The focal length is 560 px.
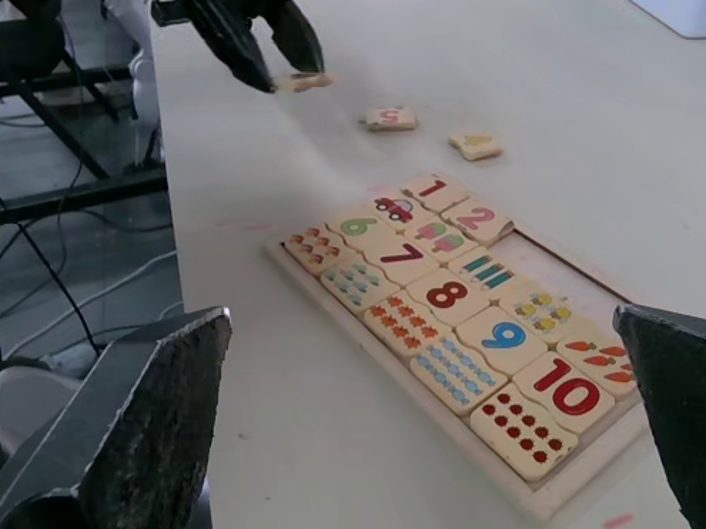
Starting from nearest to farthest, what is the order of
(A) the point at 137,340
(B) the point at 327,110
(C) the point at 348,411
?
(A) the point at 137,340 → (C) the point at 348,411 → (B) the point at 327,110

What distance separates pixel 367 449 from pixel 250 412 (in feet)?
0.173

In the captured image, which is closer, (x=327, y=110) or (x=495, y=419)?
(x=495, y=419)

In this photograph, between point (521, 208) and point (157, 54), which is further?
point (157, 54)

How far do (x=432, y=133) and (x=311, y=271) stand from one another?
0.564 ft

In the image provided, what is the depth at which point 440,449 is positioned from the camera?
212 mm

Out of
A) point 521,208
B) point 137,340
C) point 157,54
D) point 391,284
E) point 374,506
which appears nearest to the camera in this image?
point 137,340

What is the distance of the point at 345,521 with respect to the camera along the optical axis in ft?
0.634

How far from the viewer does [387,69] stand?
1.657 ft

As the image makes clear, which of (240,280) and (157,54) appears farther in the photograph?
(157,54)

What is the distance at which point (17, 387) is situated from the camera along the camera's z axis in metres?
0.396

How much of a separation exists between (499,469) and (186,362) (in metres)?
0.158

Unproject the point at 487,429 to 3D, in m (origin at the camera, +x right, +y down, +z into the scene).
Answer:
(0.053, 0.065, 0.215)

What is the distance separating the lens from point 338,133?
0.417 metres

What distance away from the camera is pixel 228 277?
0.300m

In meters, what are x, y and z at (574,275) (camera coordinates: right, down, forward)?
(0.114, 0.006, 0.282)

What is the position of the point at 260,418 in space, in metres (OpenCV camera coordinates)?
(-0.039, 0.064, 0.230)

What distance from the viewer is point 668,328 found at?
8.4 centimetres

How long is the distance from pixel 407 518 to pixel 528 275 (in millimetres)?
143

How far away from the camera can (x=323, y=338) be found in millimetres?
261

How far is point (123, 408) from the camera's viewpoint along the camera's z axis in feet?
0.206

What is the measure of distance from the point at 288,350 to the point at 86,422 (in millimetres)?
198

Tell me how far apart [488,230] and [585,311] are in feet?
0.238
